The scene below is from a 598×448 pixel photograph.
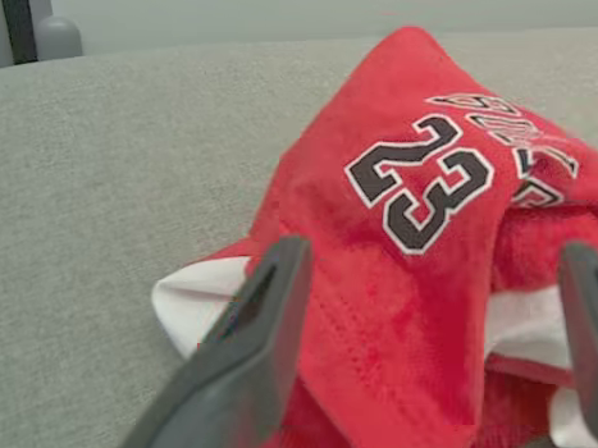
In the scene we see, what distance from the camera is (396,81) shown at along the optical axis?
0.198 metres

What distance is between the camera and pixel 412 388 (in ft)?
0.474

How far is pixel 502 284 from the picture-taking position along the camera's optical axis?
0.160 metres

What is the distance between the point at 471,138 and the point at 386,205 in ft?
0.096

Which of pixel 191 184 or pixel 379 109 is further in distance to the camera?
pixel 191 184

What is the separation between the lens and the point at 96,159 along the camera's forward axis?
0.317 meters

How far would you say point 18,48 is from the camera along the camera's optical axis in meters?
0.690

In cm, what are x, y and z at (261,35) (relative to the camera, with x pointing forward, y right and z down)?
(77.5, -4.3, -22.6)

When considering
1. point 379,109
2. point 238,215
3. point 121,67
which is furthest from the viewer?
point 121,67

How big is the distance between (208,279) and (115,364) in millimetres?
43

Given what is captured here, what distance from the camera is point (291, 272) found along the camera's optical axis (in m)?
0.096

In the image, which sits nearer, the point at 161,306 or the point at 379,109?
the point at 379,109

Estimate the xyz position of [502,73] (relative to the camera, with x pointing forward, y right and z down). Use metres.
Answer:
(0.422, 0.141, -0.106)

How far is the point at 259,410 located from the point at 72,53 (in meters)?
0.684

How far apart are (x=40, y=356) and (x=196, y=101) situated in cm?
17.2

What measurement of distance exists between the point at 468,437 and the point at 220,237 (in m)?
0.157

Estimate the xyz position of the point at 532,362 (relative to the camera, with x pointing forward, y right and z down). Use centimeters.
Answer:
(16.7, 6.5, 4.0)

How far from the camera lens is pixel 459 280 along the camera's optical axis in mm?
144

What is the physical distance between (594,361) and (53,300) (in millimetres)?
220

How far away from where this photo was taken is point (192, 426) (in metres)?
0.074

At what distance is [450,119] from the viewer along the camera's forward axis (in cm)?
17.3

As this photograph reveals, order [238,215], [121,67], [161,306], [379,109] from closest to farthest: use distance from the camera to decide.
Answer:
[379,109] < [161,306] < [238,215] < [121,67]

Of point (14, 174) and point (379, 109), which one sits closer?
point (379, 109)
